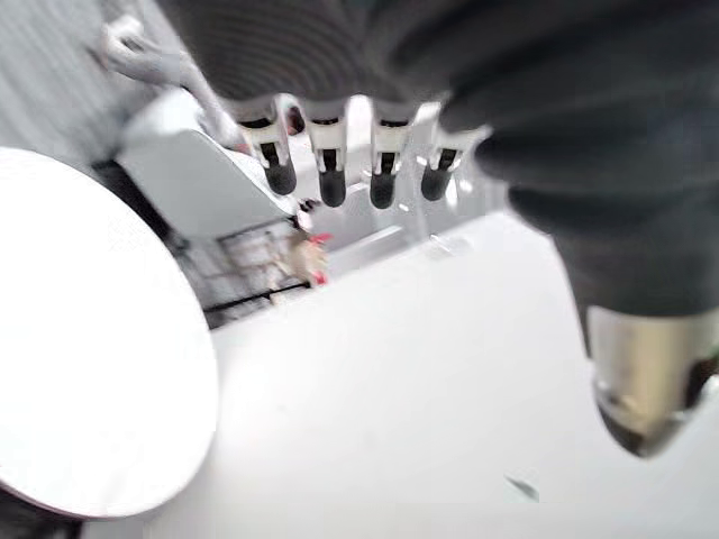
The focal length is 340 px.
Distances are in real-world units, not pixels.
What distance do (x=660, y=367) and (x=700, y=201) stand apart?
0.046 meters

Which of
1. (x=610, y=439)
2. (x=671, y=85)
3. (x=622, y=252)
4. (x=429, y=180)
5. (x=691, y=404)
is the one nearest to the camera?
(x=671, y=85)

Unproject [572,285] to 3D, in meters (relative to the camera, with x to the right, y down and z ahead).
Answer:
(0.053, 0.002, 0.089)

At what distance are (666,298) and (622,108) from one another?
0.046 m

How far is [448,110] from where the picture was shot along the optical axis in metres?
0.070

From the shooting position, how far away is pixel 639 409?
0.317 ft

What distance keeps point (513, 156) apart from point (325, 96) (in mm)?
47

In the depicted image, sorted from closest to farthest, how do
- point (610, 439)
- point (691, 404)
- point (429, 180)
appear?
point (691, 404)
point (429, 180)
point (610, 439)

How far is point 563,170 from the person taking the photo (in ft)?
0.206

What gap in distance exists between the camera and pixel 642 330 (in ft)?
0.269

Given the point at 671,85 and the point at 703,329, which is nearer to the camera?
the point at 671,85

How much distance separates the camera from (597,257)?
2.96 inches

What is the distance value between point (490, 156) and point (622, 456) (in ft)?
1.576

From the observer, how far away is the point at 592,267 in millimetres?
78

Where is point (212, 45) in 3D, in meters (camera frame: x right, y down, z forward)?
(-0.033, -0.050, 0.072)

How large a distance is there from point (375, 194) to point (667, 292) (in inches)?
5.93

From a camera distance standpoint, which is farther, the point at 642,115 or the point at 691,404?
the point at 691,404

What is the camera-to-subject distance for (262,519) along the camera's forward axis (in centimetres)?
50.6

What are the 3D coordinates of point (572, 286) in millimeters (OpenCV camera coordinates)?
(53, 2, 89)

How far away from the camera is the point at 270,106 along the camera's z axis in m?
0.099

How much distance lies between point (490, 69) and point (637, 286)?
57mm

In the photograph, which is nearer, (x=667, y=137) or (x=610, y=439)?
(x=667, y=137)

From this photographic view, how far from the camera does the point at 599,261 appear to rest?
2.99 inches
